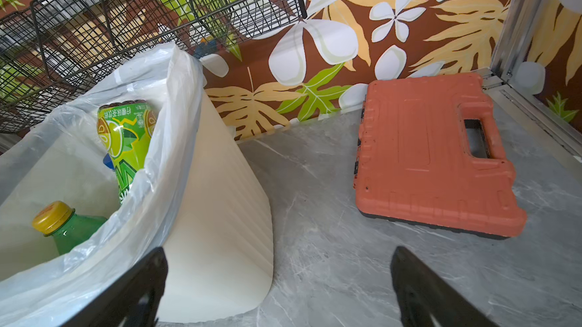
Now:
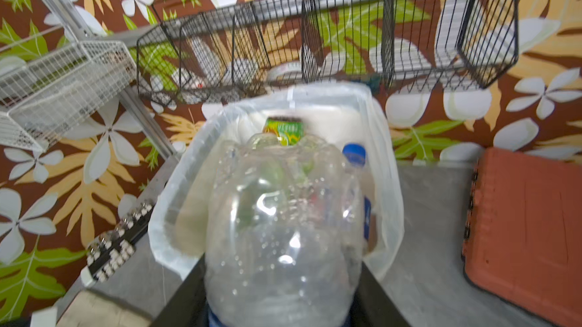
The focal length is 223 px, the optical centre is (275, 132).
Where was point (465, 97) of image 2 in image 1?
[333, 38]
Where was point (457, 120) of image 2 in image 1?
[337, 64]
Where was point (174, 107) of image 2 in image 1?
hidden
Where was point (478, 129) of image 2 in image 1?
[358, 68]
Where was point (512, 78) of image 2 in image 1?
[363, 8]
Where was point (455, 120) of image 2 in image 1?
[335, 65]
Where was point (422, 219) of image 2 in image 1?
[324, 168]
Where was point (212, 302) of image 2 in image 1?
moved
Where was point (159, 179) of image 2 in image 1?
hidden
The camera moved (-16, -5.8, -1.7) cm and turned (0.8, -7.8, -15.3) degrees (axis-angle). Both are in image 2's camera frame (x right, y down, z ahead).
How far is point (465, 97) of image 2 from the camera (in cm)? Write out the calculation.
In image 1: (333, 38)
Lens distortion: small, but non-square pixels can throw off triangulation
Depth by eye ≈ 43.9 cm
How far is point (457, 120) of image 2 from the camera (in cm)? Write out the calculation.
In image 1: (337, 64)
Lens distortion: small
Corrected for the turn = (337, 64) rotated by (-0.8, 7.8, 15.3) degrees = (387, 88)
Disparity in x = 387 − 457 = -70 px
Pixels from centre = 387 − 275 = 112 px
Depth = (focal length × move right − pixels from centre × move ahead) / disparity = (223 × (-16) − 112 × (-1.7)) / (-70) = (-3568 − (-190.4)) / (-70) = -3377.6 / (-70) = 48.3 cm
